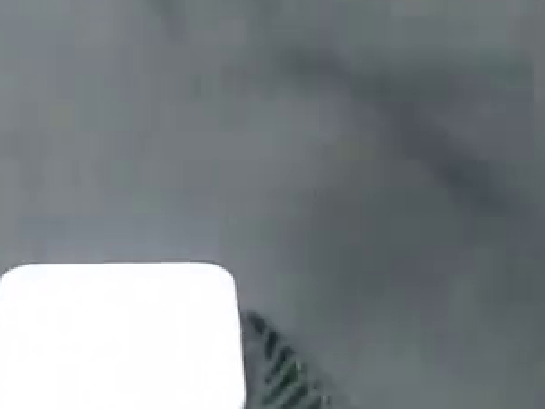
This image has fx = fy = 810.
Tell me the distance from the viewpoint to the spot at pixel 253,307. around 0.199m
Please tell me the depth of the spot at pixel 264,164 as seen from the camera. around 0.197m
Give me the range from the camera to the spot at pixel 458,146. around 0.200m
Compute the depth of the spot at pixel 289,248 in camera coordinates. around 0.199m
